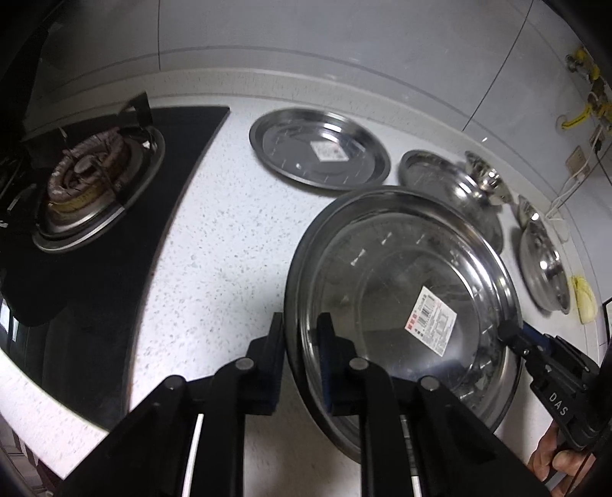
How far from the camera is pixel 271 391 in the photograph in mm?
68

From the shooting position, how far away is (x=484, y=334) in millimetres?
146

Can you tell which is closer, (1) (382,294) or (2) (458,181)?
(1) (382,294)

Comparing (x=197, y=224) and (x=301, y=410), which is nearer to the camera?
(x=301, y=410)

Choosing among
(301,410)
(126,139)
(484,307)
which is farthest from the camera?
(126,139)

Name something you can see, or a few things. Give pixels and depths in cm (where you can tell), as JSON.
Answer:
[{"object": "yellow cloth", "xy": [583, 298]}, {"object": "sticker", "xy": [319, 147], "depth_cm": 27.1}, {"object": "counter", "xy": [226, 245], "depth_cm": 18.2}, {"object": "largest steel plate", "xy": [402, 291], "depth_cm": 15.4}, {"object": "burner", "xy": [88, 180]}, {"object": "medium plate", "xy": [448, 184], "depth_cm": 30.2}]

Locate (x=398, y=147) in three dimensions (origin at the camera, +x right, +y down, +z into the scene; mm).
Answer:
(150, -172, 319)

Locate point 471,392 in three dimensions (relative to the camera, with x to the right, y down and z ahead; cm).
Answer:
(12.5, 10.1, 11.9)

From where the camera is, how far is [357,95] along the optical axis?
1.028 ft

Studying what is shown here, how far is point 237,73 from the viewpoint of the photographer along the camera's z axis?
0.929ft

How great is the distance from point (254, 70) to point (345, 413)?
16.75 inches

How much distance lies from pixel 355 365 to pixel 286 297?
5.4cm

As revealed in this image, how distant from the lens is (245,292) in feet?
0.546

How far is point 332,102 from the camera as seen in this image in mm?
328

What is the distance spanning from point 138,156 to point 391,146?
34.7cm

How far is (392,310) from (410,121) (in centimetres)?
36.8

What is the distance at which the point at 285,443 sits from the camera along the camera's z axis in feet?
0.389

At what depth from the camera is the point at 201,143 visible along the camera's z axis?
232mm
